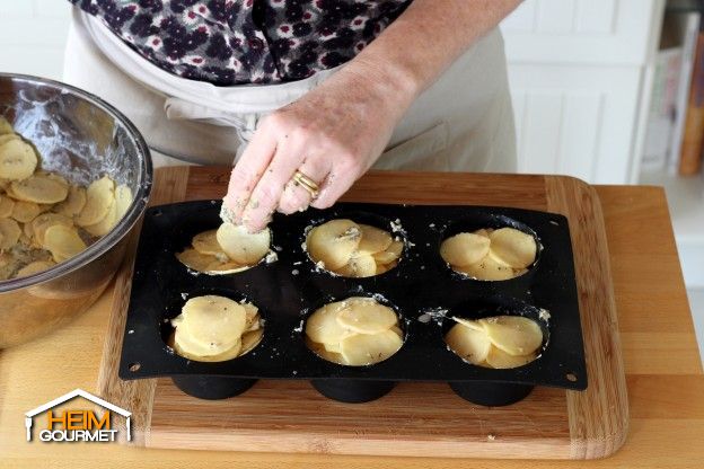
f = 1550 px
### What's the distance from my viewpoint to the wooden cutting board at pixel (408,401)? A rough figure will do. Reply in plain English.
The estimated depth of the wooden cutting board at pixel (408,401) from the camera is 103 centimetres.

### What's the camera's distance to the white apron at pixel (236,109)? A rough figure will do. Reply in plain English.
The picture puts the white apron at pixel (236,109) at a depth of 117 centimetres.

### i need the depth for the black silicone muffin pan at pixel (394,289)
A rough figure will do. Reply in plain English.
The black silicone muffin pan at pixel (394,289) has a depth from the camera of 106 centimetres.

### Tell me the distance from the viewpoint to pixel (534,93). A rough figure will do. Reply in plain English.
The estimated depth of pixel (534,93) from the camera is 163 centimetres.

